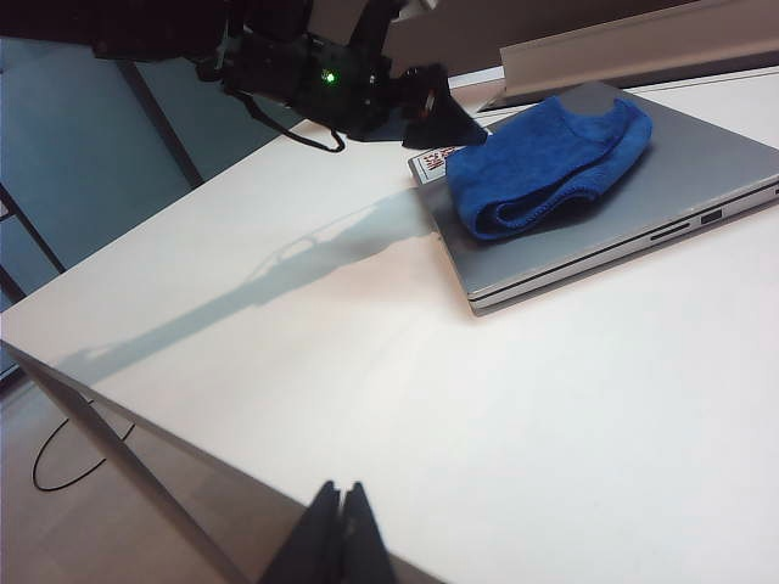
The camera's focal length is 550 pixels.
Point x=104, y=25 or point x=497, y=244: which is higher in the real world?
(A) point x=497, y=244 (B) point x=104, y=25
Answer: (B)
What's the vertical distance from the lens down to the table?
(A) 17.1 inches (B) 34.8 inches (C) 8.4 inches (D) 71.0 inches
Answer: (C)
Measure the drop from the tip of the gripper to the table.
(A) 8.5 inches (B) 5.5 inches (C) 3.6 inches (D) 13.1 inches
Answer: (B)
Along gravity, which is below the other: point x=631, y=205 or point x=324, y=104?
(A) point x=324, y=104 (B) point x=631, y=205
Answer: (B)
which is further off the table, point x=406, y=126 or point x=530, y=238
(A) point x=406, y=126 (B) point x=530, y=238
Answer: (A)
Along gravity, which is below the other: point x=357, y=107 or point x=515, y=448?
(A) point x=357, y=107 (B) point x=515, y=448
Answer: (B)
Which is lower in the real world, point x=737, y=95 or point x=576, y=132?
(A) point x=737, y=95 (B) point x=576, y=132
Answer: (A)
